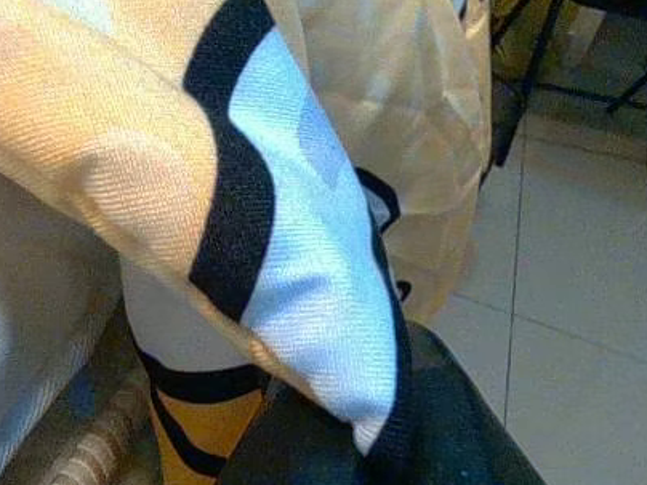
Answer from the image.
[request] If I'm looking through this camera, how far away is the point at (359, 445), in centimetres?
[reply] 6.3cm
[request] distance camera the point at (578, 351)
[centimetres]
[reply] 95.3cm
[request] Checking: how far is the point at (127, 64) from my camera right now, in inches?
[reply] 2.6in
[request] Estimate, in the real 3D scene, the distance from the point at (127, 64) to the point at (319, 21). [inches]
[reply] 4.9in
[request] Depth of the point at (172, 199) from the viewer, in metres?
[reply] 0.060m
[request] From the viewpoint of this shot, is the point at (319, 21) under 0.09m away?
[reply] no
